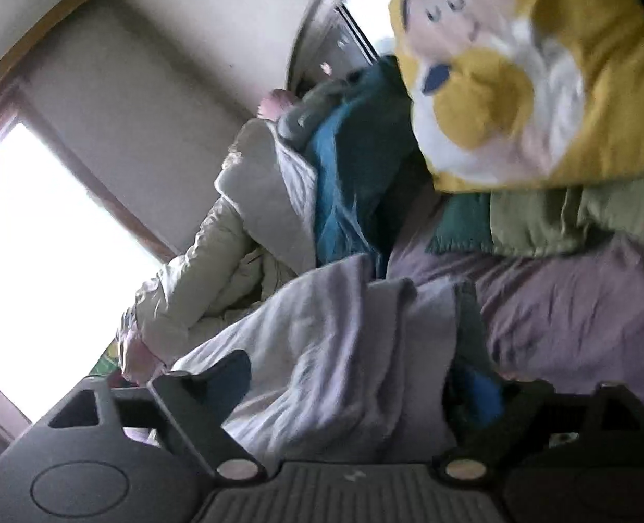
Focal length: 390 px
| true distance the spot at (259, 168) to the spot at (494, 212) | 56.1 centimeters. |
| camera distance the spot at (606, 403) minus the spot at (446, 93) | -30.6 centimeters. |
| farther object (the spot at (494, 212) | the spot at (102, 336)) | The spot at (102, 336). |
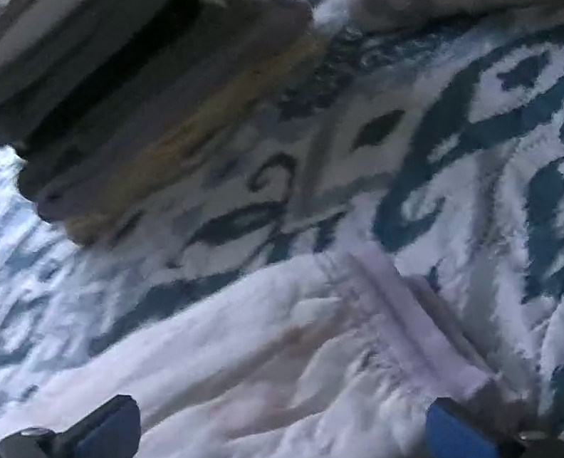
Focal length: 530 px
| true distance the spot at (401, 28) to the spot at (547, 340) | 30.5 centimeters. |
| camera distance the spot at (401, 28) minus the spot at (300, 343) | 22.2 centimeters. |
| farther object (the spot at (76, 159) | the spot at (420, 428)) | The spot at (76, 159). |
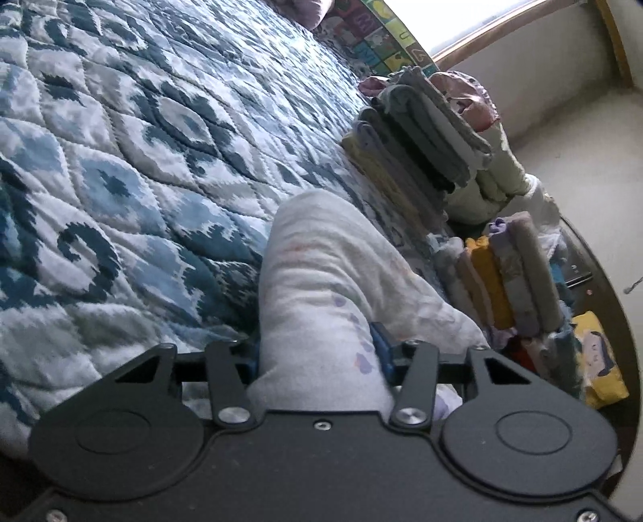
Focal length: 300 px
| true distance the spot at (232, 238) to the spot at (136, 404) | 14.2 centimeters. |
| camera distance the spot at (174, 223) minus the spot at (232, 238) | -3.2 centimeters. |
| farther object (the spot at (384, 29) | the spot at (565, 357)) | The spot at (384, 29). |
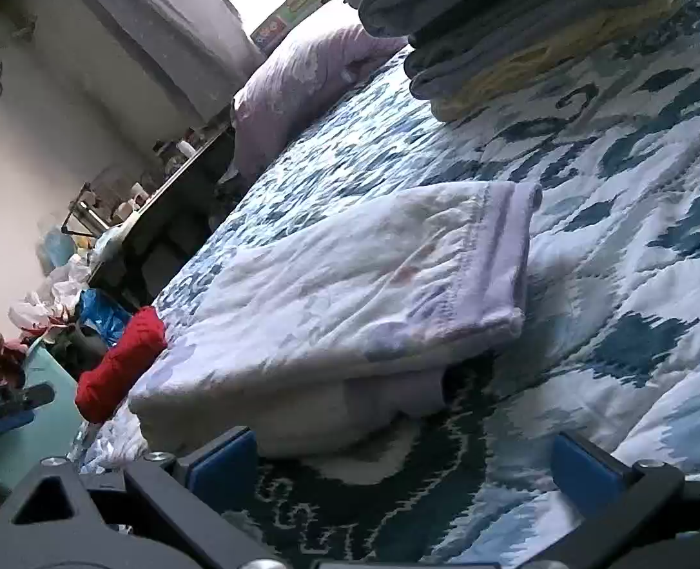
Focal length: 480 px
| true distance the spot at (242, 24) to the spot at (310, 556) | 194.8 centimeters. |
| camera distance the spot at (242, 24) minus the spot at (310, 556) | 150.7 centimeters. |
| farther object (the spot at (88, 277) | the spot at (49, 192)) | The spot at (49, 192). |
